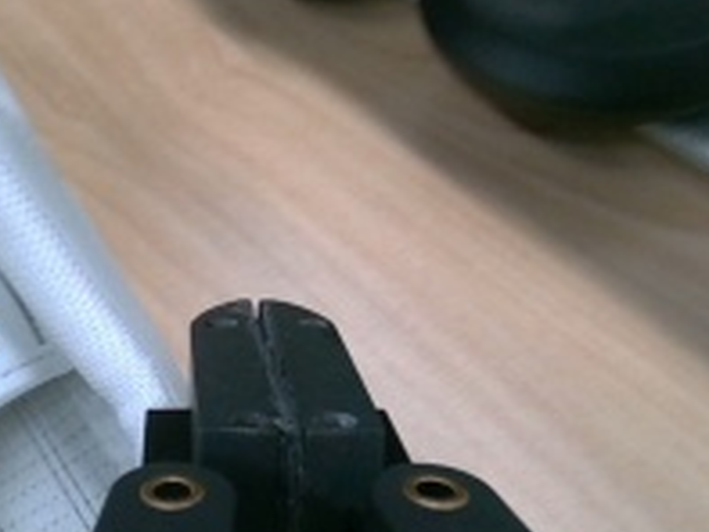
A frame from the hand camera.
Query: For this image, determine the depth of the spot at pixel <426, 170>.
A) 47.4 cm
B) 98.9 cm
C) 22.7 cm
Result: C
Query: 20 cm: is the spot at pixel <278, 530> farther than that from the camera?
A) No
B) Yes
Result: A
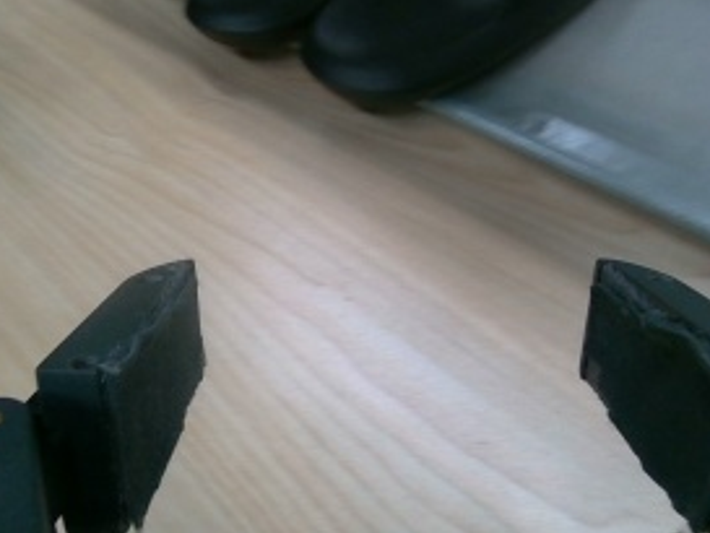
Query: For this image, determine the depth of the spot at pixel <360, 256>.
A) 23.7 cm
B) 12.4 cm
C) 45.3 cm
D) 86.6 cm
Result: A
Query: 10 cm: is the spot at pixel <19, 113> farther than that from the camera?
A) Yes
B) No
Result: A
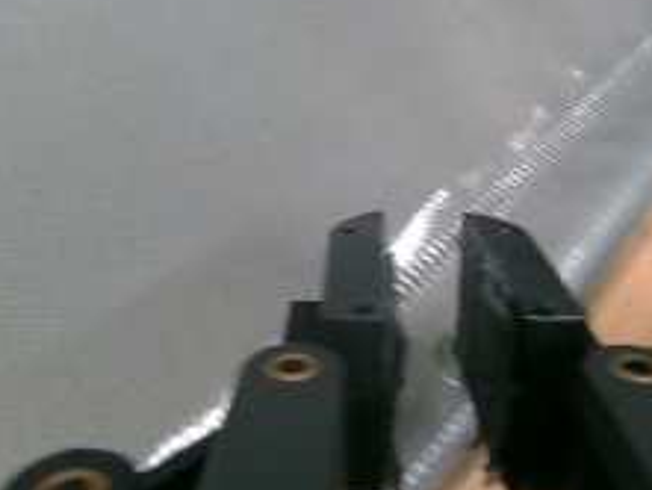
Query: For this image, determine the depth of the spot at pixel <190, 87>.
A) 18.9 cm
B) 10.2 cm
Result: A
Query: 8 cm: is the spot at pixel <10, 134> farther than that from the camera?
A) No
B) Yes
Result: B
